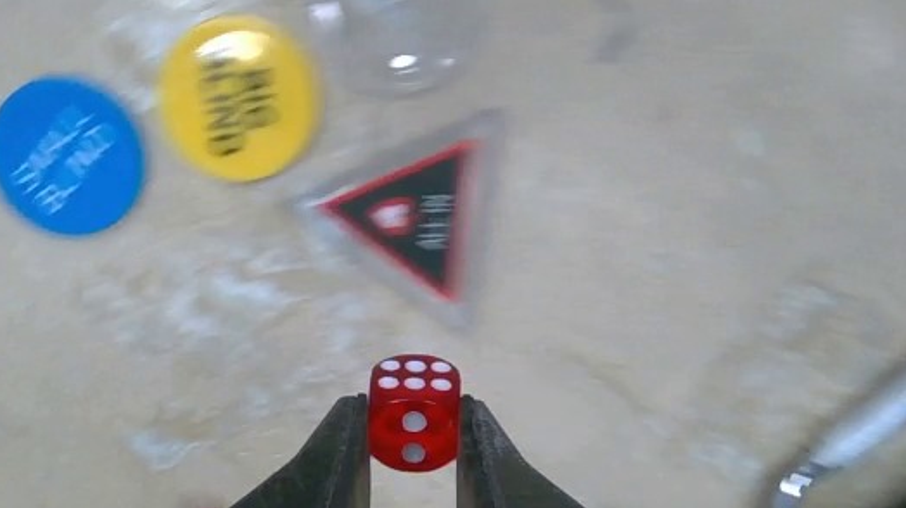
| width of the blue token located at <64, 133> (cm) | 5.0 |
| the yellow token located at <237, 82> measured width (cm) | 5.0 |
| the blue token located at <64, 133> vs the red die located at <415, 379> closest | red die |
